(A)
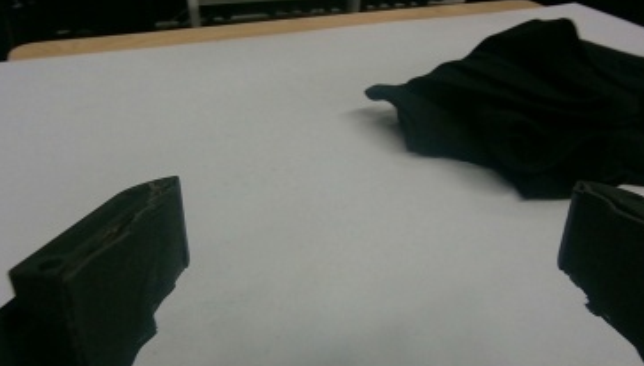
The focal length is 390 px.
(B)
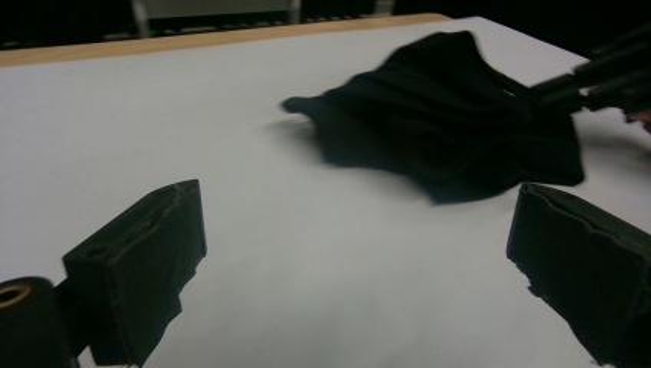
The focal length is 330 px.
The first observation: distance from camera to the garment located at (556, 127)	25.3 centimeters.
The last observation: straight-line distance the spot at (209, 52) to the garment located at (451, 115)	28.6 centimeters.
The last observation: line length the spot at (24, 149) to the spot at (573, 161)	41.6 centimeters.
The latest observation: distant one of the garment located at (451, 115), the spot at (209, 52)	The spot at (209, 52).
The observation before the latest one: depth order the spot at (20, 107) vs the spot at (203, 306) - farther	The spot at (20, 107).
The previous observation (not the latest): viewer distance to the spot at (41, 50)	42.3 centimeters.
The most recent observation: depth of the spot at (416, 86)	25.6 centimeters.
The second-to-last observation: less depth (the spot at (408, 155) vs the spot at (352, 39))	The spot at (408, 155).
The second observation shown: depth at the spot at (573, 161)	27.1 centimeters.
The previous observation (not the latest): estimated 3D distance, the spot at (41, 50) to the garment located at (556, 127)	50.2 centimeters.
